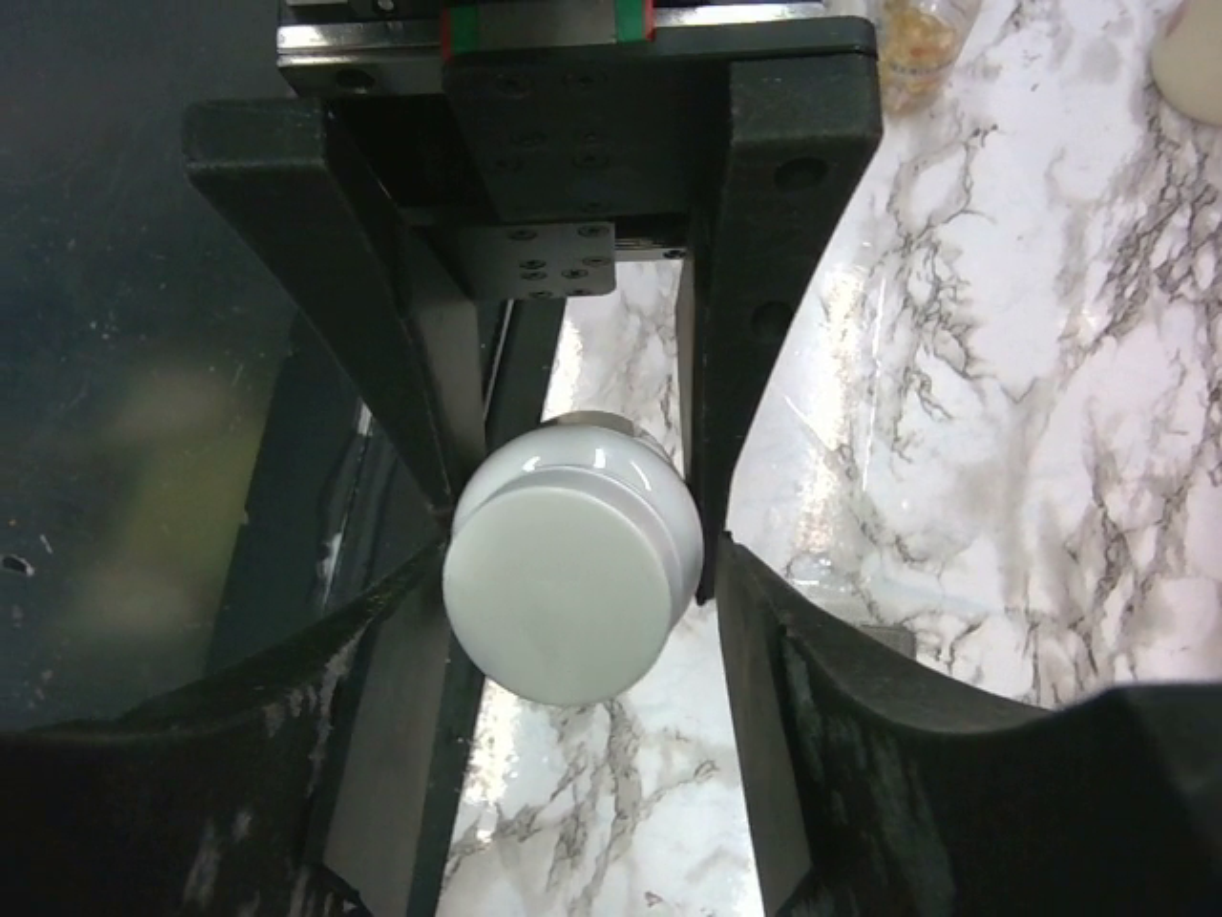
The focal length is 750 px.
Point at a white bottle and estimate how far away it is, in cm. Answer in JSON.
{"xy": [575, 558], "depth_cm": 11.9}
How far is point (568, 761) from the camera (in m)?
0.39
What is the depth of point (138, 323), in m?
0.46
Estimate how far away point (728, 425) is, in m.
0.15
